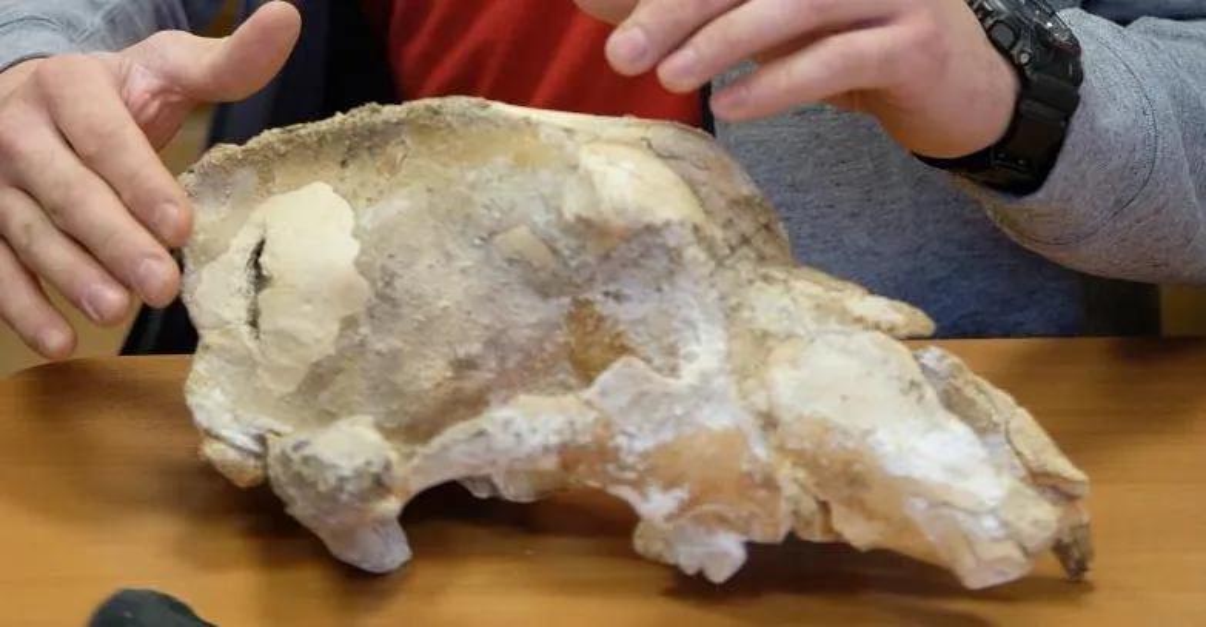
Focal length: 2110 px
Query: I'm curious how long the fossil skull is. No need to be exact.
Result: about 300 mm
